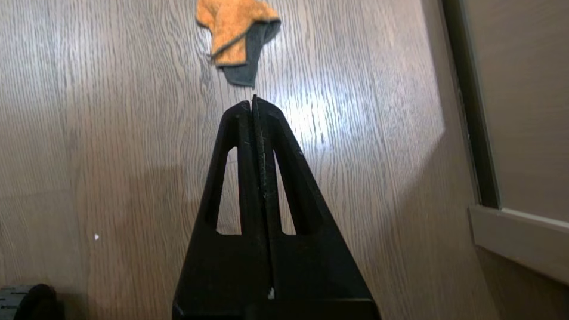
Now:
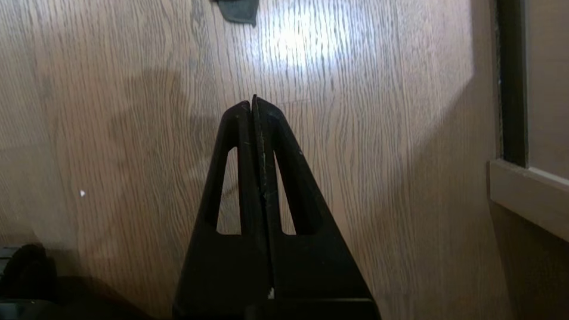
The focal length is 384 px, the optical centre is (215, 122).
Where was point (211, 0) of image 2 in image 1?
[217, 67]
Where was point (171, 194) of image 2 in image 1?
[178, 238]
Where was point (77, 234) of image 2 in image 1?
[88, 278]
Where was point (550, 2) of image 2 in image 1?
[493, 64]
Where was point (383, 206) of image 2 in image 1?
[376, 251]
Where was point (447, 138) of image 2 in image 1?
[428, 186]
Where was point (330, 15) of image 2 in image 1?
[317, 80]
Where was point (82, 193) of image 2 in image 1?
[96, 236]
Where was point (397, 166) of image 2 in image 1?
[385, 212]
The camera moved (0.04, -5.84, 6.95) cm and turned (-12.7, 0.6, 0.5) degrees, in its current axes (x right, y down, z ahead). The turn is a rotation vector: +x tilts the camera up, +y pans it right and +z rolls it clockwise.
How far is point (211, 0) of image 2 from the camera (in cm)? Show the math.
Same point in image 1: (217, 67)
Lens distortion: small
Without the rotation = (217, 67) rotated by (12.7, -0.6, -0.5) degrees = (212, -24)
Disparity in y = -24 - 0 = -24 px
Pixels from centre = -24 - 122 = -146 px
Depth = (focal length * move down - pixels from centre * move ahead) / disparity = (384 * (-5.84) - (-146) * 6.95) / (-24) = (-2242.56 - (-1014.7)) / (-24) = -1227.86 / (-24) = 51.2 cm
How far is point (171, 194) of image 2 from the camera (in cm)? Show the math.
Same point in image 1: (178, 238)
Lens distortion: small
Without the rotation = (178, 238) rotated by (12.7, -0.6, -0.5) degrees = (176, 150)
Disparity in y = 150 - 194 = -44 px
Pixels from centre = 150 - 122 = 28 px
Depth = (focal length * move down - pixels from centre * move ahead) / disparity = (384 * (-5.84) - 28 * 6.95) / (-44) = (-2242.56 - 194.6) / (-44) = -2437.16 / (-44) = 55.4 cm
